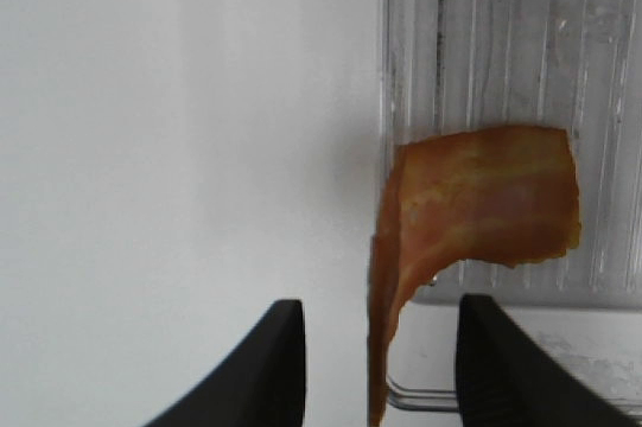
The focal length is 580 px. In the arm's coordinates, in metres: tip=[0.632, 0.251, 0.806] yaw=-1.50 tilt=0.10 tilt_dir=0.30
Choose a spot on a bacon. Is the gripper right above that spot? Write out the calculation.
Bacon: at (491, 193)
Spot straight below the gripper: (378, 219)
Error right in the image ≈ 0.036 m
Error up in the image ≈ 0.011 m
Image right, in the arm's axes = (cos(yaw), sin(yaw)) = (cos(-1.50), sin(-1.50)) = (0.071, -0.997)
Image up, in the arm's axes = (-sin(yaw), cos(yaw)) = (0.997, 0.071)
Move = error right × image right + error up × image up = 0.036 × (0.071, -0.997) + 0.011 × (0.997, 0.071) = (0.014, -0.035) m
Goal = tip + move = (0.632, 0.251) + (0.014, -0.035) = (0.646, 0.216) m
Length of the move = √(0.014² + (-0.035)²) = 0.038 m
Lined up (within 0.02 m)? 0.038 ≥ 0.02, so no
